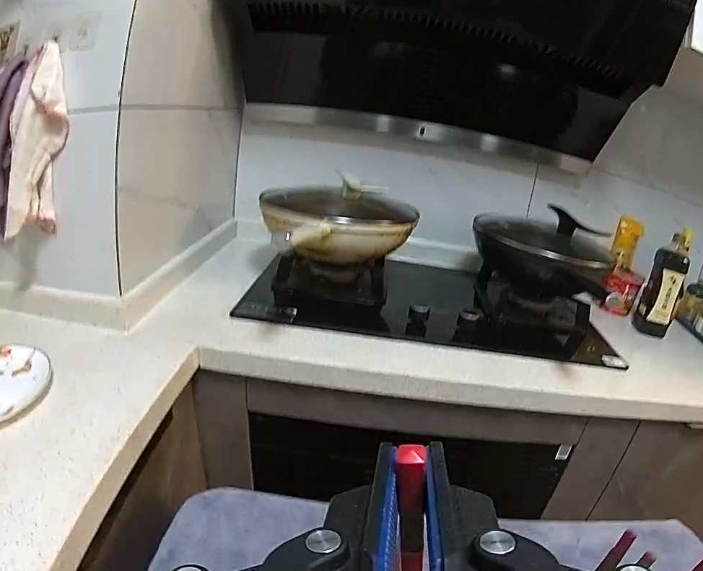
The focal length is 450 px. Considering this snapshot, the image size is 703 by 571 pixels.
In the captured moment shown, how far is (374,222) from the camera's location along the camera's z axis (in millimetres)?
781

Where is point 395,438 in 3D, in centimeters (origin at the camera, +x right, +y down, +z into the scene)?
(7.0, 25.4, 70.6)

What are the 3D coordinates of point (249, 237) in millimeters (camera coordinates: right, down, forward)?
(-284, -137, 1208)

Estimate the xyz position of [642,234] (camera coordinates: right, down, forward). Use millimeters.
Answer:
(812, -168, 1061)

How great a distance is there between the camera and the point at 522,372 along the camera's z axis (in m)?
0.684

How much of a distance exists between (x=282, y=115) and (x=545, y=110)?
2.059 feet

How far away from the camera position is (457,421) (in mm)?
684

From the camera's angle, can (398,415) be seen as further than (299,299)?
No

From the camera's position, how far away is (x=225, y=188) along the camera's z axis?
1.099 m

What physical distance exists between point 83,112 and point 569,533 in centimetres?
89.6

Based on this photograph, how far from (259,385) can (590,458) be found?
0.616m

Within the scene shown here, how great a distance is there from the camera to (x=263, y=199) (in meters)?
0.838

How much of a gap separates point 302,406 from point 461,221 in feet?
2.266

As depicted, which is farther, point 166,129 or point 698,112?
point 698,112

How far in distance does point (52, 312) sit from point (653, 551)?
100.2 cm

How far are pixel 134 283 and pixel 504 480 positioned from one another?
2.467 feet

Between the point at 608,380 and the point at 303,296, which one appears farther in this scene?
the point at 303,296

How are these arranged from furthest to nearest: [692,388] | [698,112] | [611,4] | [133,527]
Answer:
[698,112] > [692,388] > [611,4] > [133,527]

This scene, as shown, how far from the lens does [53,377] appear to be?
522mm

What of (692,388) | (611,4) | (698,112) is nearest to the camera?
(611,4)

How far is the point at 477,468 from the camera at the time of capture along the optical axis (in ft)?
2.374

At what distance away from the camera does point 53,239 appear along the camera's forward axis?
0.631 metres

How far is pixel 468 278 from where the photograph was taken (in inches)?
42.31
